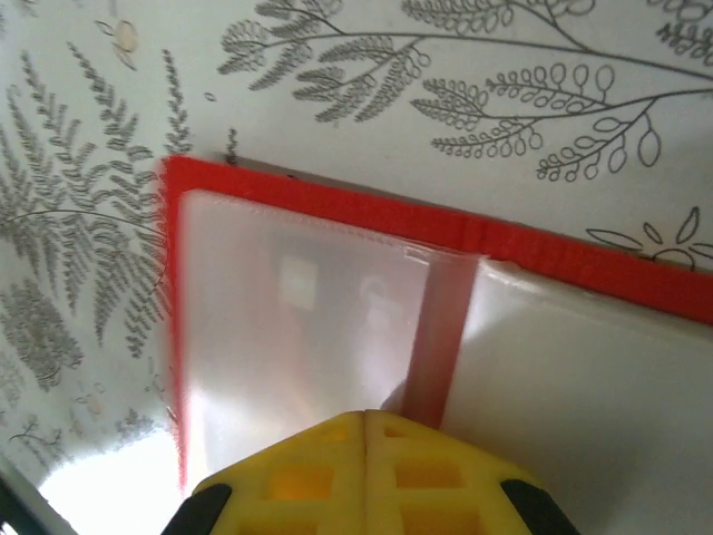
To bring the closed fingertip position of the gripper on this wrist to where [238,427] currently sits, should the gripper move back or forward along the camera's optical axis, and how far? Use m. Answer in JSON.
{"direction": "forward", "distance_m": 0.028}

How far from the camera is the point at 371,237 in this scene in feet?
0.272

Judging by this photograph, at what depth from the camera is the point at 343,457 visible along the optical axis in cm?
7.1

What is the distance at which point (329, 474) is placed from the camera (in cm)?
7.0

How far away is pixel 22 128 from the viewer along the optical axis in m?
0.152

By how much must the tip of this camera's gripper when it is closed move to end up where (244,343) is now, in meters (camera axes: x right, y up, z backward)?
(-0.030, 0.016, -0.017)

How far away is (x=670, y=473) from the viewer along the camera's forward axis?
0.066 m

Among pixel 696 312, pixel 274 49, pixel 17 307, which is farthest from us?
pixel 17 307

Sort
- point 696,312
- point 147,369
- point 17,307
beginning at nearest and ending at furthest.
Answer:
point 696,312 → point 147,369 → point 17,307

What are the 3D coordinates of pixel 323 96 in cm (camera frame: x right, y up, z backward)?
(-0.7, 3.4, -8.6)

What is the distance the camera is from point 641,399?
2.57 inches

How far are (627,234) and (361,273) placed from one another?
0.045 m

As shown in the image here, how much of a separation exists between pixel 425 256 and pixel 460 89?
2.9 centimetres

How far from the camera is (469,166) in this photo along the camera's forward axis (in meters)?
0.074

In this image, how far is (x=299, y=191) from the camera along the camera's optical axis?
9.1 centimetres

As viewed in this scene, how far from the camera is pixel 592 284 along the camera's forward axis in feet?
0.219

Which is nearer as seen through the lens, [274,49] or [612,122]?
[612,122]

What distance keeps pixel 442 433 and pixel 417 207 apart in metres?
0.045

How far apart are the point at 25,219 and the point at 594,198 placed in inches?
7.77

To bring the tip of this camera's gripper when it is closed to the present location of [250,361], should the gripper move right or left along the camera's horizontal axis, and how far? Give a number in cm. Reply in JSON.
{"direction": "left", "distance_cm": 2.9}

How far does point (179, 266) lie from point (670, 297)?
10.9cm

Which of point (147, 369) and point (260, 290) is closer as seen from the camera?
point (260, 290)

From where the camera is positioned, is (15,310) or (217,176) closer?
(217,176)

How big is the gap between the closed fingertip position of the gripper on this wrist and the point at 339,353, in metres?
0.018

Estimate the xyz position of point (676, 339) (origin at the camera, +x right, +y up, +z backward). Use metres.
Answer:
(0.045, -0.010, -0.061)

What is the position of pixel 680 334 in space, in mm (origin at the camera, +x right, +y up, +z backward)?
(45, -10, -61)

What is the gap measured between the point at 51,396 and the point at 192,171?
0.533 feet
